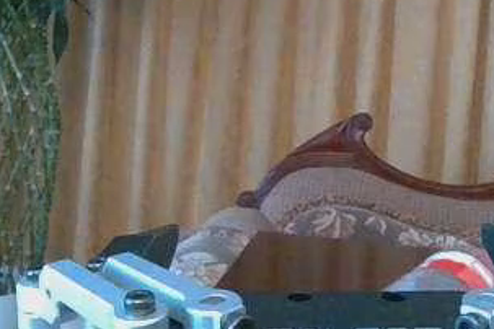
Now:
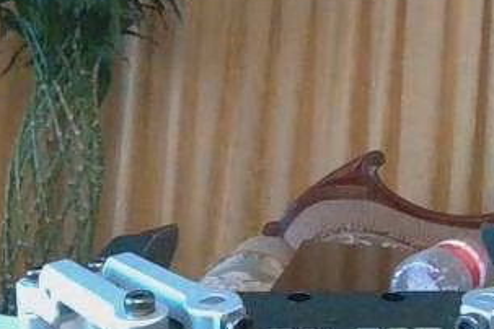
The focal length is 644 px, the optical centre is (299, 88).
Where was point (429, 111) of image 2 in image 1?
[422, 70]
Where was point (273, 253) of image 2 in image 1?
[245, 228]
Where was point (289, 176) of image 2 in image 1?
[269, 141]
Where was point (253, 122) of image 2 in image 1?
[230, 82]
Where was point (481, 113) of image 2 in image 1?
[479, 72]
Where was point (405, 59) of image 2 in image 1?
[396, 13]
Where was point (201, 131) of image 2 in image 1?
[174, 91]
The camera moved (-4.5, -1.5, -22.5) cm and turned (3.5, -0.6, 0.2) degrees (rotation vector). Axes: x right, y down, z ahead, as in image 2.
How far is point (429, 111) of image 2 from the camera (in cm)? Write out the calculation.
Same point in image 1: (422, 70)
Lens distortion: small
Corrected for the turn = (422, 70) rotated by (-3.5, 0.6, -0.2) degrees = (429, 109)
Shift in y = 109 - 111 = -2 px, too small to triangulate
Depth ~ 259.1 cm
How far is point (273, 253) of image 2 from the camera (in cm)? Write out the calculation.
Same point in image 1: (245, 228)
Lens distortion: small
Corrected for the turn = (245, 228) rotated by (-3.5, 0.6, -0.2) degrees = (252, 270)
Shift in x = 252 - 273 = -21 px
Pixels from centre = 252 - 299 = -47 px
Depth = (focal length * move right - pixels from centre * move ahead) / shift = (644 * (-4.5) - (-47) * (-22.5)) / (-21) = (-2898 - 1057.5) / (-21) = -3955.5 / (-21) = 188.4 cm
